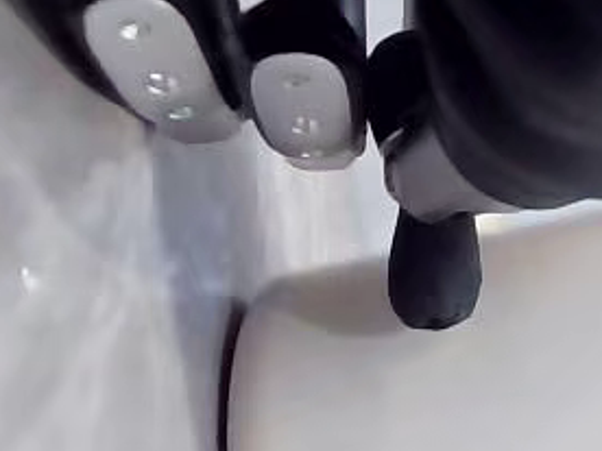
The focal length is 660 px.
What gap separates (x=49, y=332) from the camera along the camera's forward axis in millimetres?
89

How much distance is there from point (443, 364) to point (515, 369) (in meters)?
0.015

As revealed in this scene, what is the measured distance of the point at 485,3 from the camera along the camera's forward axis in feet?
0.192

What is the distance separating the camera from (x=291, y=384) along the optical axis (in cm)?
14.3

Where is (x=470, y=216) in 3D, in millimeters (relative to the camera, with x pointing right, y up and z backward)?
(32, 1, -122)

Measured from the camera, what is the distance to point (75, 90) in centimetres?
10.2

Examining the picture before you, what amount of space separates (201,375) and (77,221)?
51 mm

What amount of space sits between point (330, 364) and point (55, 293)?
6.8cm

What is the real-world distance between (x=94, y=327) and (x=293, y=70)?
46 millimetres

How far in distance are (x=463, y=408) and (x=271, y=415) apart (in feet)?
0.129

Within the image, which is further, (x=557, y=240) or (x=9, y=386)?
(x=557, y=240)

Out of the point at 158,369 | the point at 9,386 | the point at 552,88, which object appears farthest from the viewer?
the point at 158,369

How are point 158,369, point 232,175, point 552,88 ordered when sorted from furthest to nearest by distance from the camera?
point 232,175
point 158,369
point 552,88

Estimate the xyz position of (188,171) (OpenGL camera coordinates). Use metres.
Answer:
(-0.022, 0.011, -0.139)

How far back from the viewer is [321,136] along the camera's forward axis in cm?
11.6

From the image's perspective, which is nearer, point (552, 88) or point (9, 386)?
point (552, 88)

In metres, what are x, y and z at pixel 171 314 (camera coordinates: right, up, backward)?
(-0.022, -0.016, -0.124)

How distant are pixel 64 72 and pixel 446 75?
56 mm

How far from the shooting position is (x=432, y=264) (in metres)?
0.123

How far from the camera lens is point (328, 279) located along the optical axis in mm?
163

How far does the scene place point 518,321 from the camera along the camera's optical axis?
0.440 feet

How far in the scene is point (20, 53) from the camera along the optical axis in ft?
0.296

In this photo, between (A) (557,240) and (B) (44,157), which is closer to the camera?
(B) (44,157)
